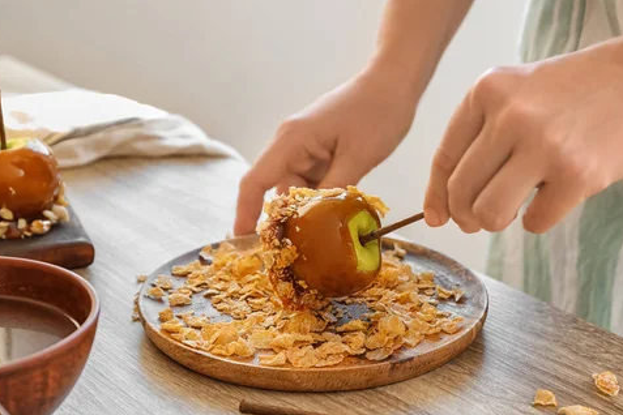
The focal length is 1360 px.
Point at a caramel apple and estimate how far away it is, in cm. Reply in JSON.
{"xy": [7, 180], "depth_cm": 111.9}
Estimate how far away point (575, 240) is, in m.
1.306
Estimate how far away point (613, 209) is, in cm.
126.2
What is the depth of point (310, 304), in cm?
100.9
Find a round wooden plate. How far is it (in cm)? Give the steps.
Position in the image: (351, 364)
Edge pixels: (158, 346), (482, 322)
Size in the image = sqrt((482 - 158)^2 + (346 - 322)^2) = 325 px
True size: about 22.5 cm
Depth = focal length * true size / size in the image = 1360 * 22.5 / 325 = 94.2 cm
